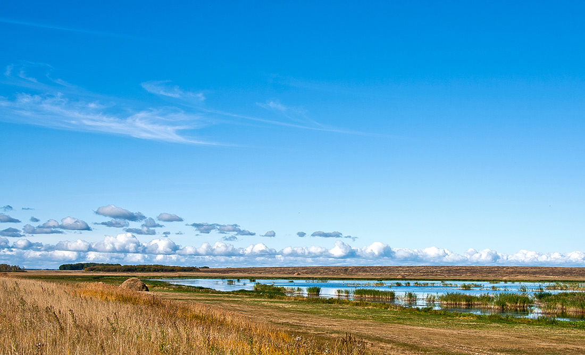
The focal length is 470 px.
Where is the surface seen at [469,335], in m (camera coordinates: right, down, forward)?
(8.65, 7.67, 22.91)

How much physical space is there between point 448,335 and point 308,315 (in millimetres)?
9979

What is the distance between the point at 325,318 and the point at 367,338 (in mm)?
8828

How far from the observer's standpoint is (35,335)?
36.1 ft

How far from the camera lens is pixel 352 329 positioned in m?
23.2

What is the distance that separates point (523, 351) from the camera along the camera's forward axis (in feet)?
61.4

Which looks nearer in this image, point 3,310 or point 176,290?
point 3,310

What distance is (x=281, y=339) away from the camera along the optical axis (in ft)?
45.8

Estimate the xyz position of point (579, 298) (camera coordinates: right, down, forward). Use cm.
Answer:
(2510, 1054, 4103)

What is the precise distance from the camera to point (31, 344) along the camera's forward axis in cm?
998

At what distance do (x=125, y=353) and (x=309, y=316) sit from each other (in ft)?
68.0

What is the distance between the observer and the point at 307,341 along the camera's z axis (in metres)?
13.2

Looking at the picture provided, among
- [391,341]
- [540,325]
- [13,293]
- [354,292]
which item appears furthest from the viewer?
[354,292]

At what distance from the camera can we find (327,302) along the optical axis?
43.9 meters

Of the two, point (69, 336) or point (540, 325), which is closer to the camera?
point (69, 336)

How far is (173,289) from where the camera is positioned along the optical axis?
199ft

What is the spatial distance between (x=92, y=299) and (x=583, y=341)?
22.8 meters

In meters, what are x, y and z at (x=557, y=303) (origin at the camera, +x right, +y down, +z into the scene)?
(22.80, 10.82, 40.50)

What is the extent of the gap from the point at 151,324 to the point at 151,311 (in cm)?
609

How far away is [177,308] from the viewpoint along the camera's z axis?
74.3 ft

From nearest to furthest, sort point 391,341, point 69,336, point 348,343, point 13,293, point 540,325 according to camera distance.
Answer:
point 69,336 < point 348,343 < point 391,341 < point 13,293 < point 540,325

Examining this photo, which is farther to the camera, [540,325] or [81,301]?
[540,325]

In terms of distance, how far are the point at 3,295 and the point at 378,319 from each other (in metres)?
20.5
